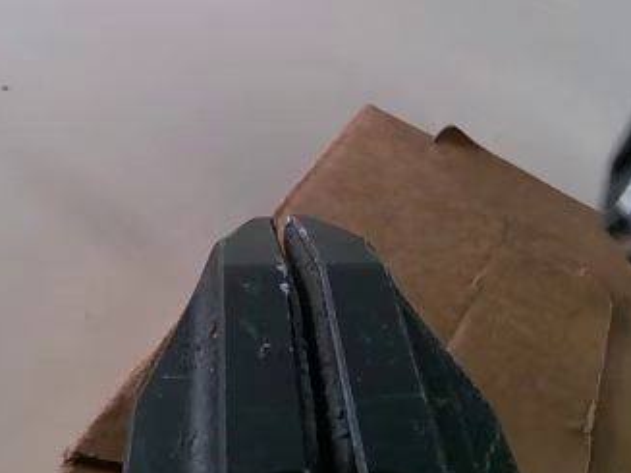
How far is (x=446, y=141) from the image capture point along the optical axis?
0.155 m

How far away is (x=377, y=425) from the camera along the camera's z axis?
6.2 cm

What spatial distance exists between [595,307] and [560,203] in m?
0.029

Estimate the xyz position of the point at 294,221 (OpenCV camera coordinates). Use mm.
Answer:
(-3, -2, 90)

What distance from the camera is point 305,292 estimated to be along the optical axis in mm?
76

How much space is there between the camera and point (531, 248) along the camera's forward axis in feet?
0.438

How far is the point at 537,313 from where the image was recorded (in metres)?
0.123

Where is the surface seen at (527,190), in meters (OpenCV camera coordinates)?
(0.040, -0.009, 0.151)

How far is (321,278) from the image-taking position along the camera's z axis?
7.5 cm

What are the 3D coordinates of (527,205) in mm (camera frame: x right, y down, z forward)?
(38, -6, 145)

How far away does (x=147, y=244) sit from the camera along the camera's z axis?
179 mm

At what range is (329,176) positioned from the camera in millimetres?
127

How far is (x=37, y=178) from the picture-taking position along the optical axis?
178mm
